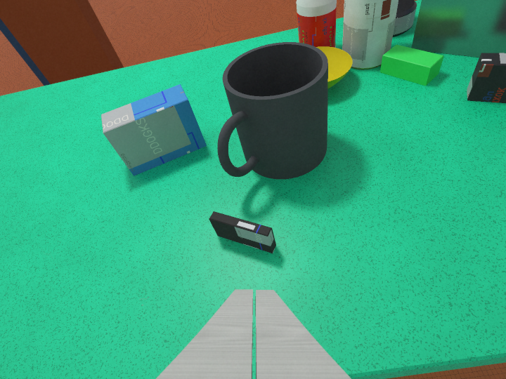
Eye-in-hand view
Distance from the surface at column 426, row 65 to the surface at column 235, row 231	0.313 m
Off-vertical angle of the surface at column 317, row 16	1 degree
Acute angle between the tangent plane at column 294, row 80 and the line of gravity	0 degrees
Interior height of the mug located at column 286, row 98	0.101 m
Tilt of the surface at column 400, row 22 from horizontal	90 degrees
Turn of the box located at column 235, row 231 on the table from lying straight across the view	24 degrees
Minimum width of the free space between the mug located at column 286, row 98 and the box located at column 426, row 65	0.141 m
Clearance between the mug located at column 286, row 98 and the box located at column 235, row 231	0.040 m
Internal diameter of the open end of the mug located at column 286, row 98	0.090 m
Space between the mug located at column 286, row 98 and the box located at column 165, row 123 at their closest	0.053 m
